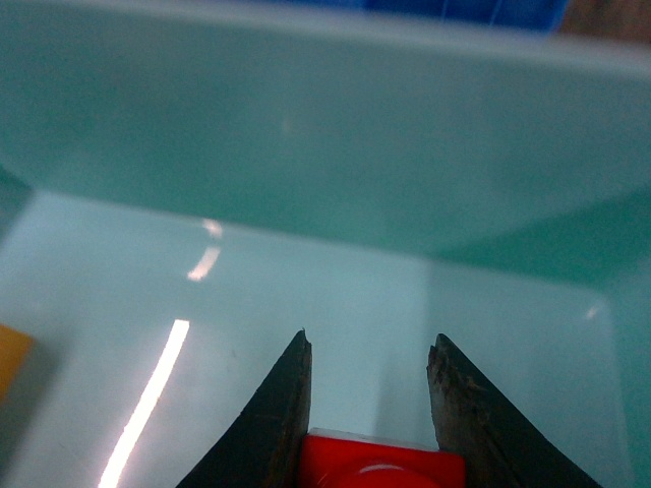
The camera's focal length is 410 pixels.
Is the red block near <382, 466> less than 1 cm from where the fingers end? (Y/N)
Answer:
N
